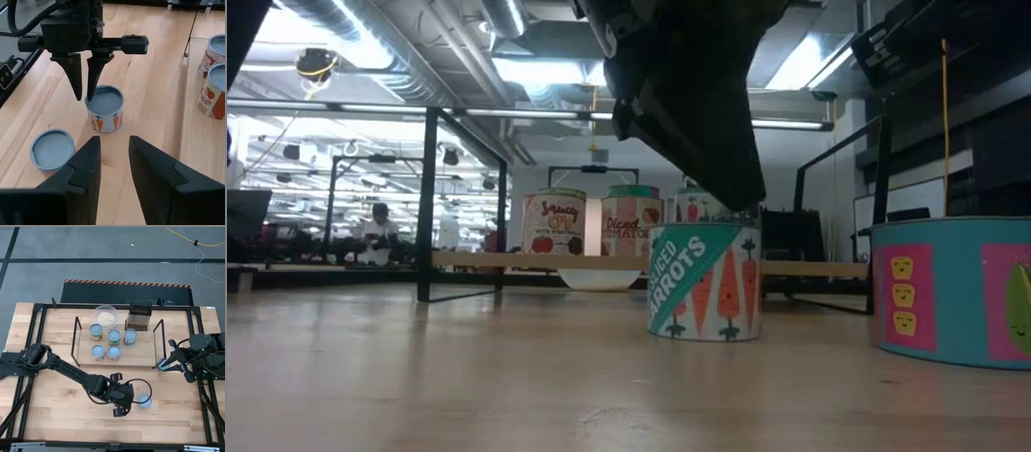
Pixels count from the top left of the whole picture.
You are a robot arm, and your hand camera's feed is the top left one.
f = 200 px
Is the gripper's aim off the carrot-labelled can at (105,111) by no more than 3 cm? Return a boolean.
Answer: false
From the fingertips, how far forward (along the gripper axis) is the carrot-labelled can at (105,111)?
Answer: about 8.2 in
